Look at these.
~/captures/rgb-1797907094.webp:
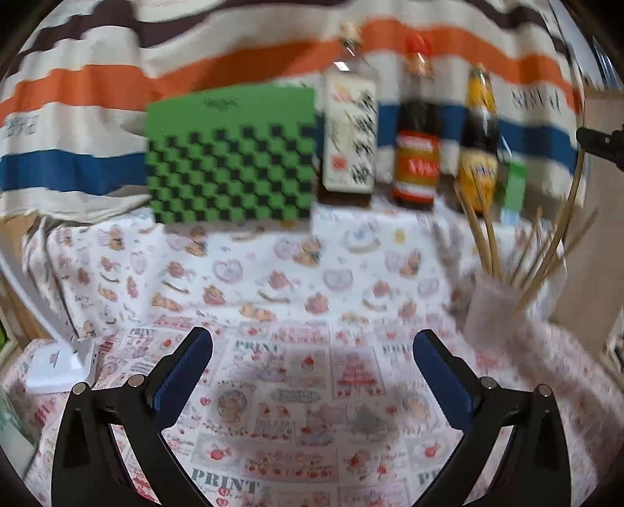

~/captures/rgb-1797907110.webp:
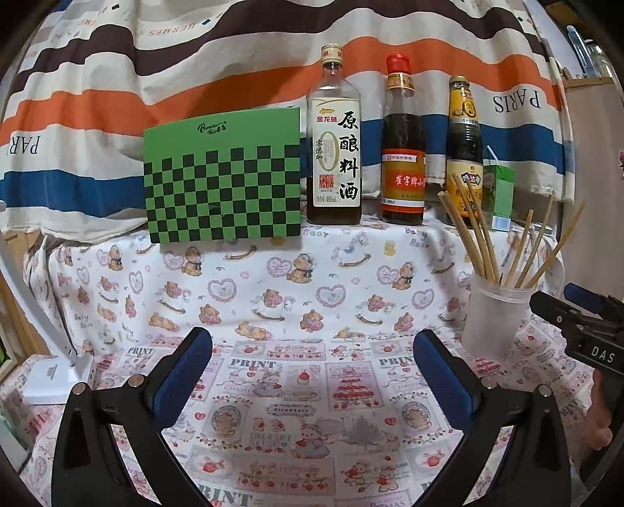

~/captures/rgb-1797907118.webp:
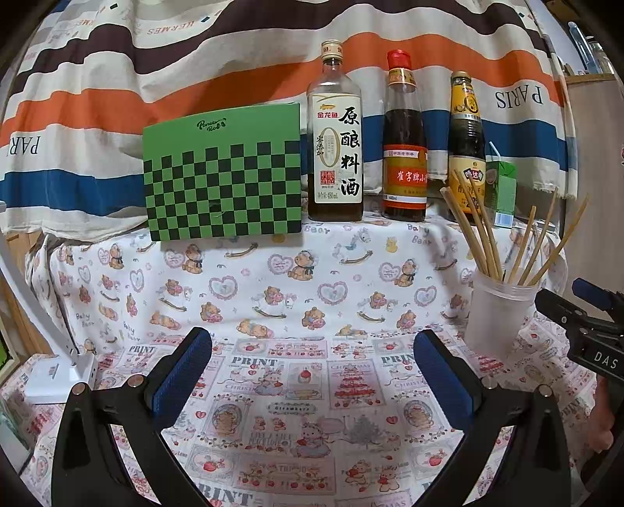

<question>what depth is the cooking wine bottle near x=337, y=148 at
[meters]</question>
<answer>Roughly 0.262 m</answer>
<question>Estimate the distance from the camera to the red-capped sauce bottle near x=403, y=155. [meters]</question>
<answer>Roughly 0.269 m</answer>
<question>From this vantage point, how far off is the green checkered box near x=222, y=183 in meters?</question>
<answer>Roughly 0.217 m</answer>
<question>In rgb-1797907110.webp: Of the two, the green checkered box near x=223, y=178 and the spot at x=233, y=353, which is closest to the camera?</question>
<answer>The green checkered box near x=223, y=178</answer>
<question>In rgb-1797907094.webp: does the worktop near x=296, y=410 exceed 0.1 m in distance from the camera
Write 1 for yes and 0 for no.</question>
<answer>1</answer>
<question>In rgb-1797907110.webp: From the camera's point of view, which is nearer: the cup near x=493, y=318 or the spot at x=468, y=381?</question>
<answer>The spot at x=468, y=381</answer>
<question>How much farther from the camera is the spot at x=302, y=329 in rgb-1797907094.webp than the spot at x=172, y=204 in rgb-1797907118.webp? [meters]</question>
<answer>0.080 m</answer>
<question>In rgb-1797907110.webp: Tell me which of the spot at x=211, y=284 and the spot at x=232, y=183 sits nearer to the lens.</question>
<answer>The spot at x=232, y=183</answer>
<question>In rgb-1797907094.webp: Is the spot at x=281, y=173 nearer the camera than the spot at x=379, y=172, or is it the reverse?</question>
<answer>The spot at x=281, y=173</answer>
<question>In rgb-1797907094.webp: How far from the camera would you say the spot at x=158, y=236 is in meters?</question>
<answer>Roughly 0.246 m</answer>
